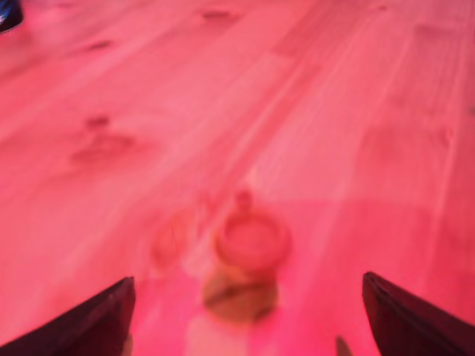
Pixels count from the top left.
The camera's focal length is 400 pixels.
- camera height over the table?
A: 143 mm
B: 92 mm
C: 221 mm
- A: 143 mm
